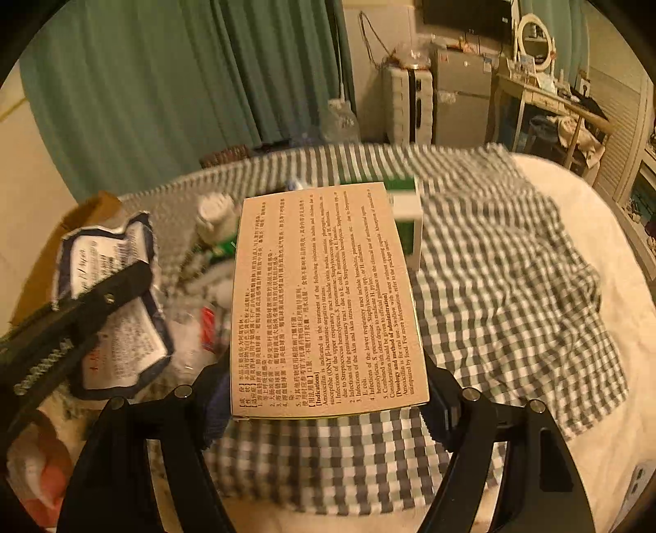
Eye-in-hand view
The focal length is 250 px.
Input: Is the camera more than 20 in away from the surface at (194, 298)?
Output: no
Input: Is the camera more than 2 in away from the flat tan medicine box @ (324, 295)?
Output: yes
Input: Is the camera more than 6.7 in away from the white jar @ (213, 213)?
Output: yes
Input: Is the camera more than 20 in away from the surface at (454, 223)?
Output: no
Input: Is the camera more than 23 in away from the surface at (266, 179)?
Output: no
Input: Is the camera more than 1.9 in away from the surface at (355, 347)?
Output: yes
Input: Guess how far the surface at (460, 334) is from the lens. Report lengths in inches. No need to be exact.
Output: 9 in
